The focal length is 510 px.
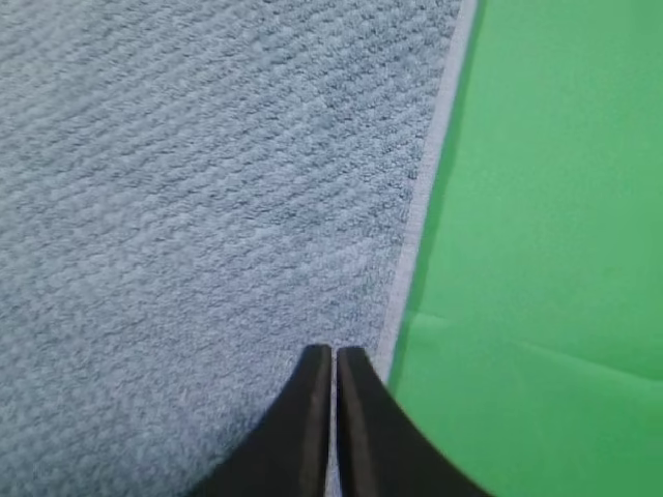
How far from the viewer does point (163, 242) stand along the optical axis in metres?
0.215

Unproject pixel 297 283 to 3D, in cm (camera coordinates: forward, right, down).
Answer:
(21.8, -1.4, 2.0)

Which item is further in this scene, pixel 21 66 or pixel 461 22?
pixel 21 66

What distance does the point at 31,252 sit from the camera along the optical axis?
22.0cm

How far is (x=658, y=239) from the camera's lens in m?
0.206

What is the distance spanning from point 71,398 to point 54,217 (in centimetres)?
7.5

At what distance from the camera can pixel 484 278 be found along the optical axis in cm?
21.4

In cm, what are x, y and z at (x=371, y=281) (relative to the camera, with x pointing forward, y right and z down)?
(21.6, 1.7, 1.9)

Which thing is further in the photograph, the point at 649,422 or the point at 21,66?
the point at 21,66

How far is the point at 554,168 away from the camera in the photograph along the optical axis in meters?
0.214

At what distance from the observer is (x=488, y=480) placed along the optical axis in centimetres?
20.7

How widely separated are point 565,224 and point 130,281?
180 mm

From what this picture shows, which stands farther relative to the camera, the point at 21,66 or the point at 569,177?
the point at 21,66

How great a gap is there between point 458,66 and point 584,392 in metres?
0.144

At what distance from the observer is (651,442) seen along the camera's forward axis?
0.655 ft

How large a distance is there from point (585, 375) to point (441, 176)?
9.8cm

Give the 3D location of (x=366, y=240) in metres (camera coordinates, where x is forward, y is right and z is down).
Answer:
(0.220, 0.015, 0.002)

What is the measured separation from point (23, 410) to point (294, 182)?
0.480 ft

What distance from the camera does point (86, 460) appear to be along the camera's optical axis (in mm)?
211

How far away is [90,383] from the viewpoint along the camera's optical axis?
209 mm

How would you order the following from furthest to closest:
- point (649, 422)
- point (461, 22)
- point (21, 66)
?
point (21, 66) → point (461, 22) → point (649, 422)

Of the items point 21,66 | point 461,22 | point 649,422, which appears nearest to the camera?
point 649,422

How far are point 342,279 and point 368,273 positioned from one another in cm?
1.1
